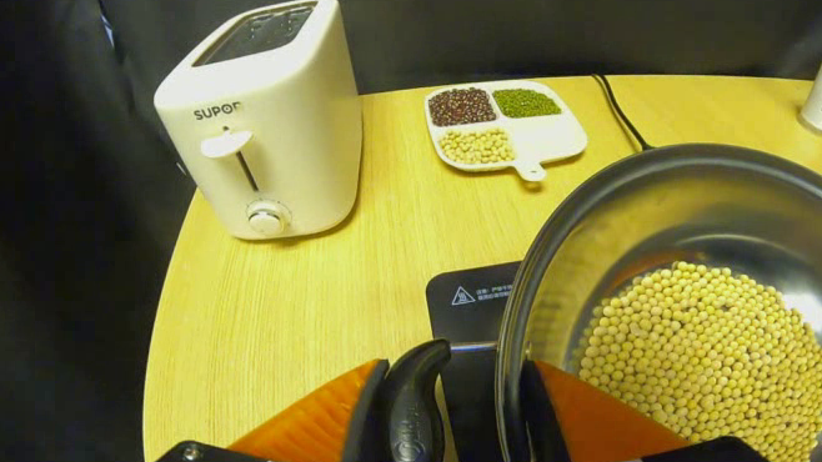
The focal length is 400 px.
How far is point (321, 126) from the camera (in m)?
0.257
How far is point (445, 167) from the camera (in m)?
0.368
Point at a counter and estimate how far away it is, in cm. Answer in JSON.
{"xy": [280, 304], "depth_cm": 26.1}
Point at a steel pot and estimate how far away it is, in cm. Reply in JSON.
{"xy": [717, 241], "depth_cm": 20.9}
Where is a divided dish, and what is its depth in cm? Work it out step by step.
Position in the image: (555, 139)
Opposite edges: (430, 131), (584, 131)
Size in the image = 584 - 430 = 154 px
Real size ≈ 15.7 cm
Depth = focal length * real size / size in the image = 400 * 15.7 / 154 = 40.8 cm
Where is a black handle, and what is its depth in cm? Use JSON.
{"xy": [411, 428], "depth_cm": 10.6}
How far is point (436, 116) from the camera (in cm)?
41.0
